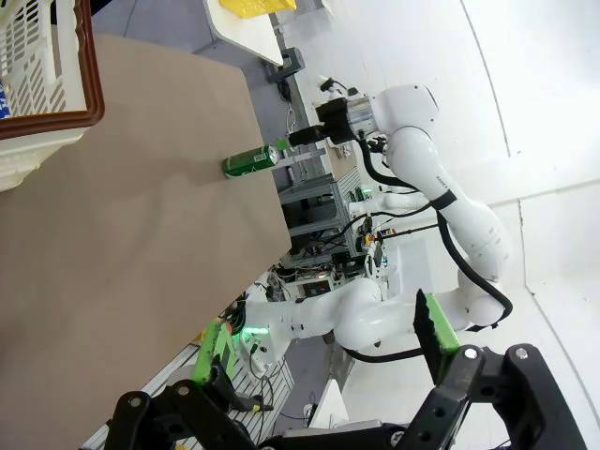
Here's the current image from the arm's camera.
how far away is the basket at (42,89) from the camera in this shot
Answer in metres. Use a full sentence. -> By my estimate, the basket at (42,89) is 0.26 meters from the camera.
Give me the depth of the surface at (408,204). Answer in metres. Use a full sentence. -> The surface at (408,204) lies at roughly 2.37 meters from the camera.
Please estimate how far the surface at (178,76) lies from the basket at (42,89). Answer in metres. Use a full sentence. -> The vector from the surface at (178,76) to the basket at (42,89) has a length of 0.47 meters.
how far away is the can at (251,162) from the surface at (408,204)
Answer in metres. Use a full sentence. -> The distance from the surface at (408,204) to the can at (251,162) is 1.83 meters.
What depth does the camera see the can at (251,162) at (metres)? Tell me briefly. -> The depth at the can at (251,162) is 0.76 meters.
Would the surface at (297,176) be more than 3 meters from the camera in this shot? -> Yes.
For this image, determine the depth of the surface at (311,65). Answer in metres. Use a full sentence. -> Measured from the camera, the surface at (311,65) is 4.11 meters away.
